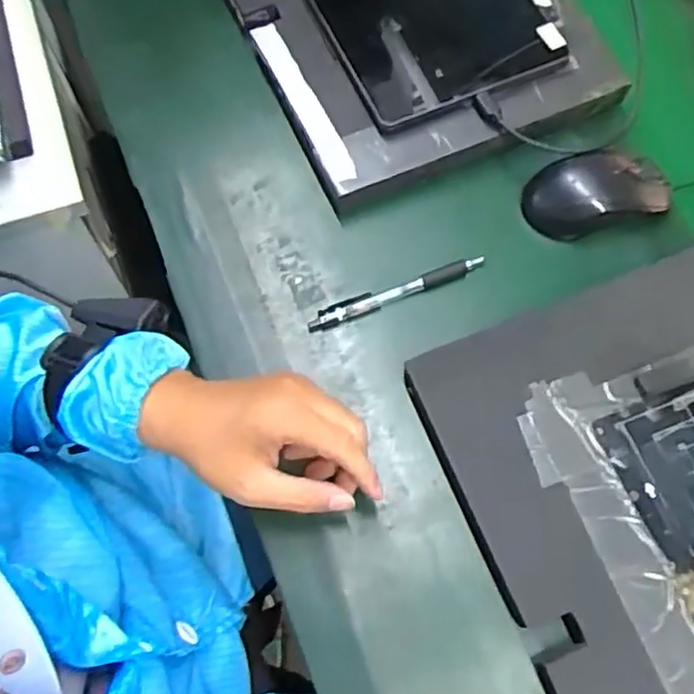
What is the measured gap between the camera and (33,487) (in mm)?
374

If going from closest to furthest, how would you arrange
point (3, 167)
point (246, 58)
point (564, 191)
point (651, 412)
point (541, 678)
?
1. point (541, 678)
2. point (651, 412)
3. point (564, 191)
4. point (246, 58)
5. point (3, 167)

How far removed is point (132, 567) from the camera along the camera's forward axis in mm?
461

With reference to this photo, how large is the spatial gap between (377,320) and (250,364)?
0.324 feet

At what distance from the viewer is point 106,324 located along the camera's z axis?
482 mm

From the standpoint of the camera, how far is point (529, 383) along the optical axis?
0.461 metres

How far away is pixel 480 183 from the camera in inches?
21.65

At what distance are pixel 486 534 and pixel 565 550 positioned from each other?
49 mm

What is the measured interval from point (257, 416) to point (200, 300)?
150 millimetres

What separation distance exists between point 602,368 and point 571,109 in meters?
0.219

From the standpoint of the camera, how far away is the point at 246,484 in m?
0.412

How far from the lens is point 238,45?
0.592 metres

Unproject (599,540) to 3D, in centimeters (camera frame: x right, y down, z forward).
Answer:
(15.6, 11.9, 42.5)

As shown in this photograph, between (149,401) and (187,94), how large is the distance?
0.994ft

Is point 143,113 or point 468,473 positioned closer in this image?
point 468,473

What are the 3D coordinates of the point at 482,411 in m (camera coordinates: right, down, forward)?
(0.091, 0.043, 0.459)

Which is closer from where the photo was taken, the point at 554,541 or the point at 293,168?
the point at 554,541

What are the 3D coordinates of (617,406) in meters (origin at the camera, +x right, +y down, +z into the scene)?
(0.178, 0.039, 0.454)

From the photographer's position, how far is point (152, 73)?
60.7 centimetres

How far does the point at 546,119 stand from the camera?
1.775 ft

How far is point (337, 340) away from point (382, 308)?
4.2 cm

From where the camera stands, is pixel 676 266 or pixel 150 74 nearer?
pixel 676 266

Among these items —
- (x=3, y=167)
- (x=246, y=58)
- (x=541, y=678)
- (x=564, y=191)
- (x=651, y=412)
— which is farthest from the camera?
(x=3, y=167)
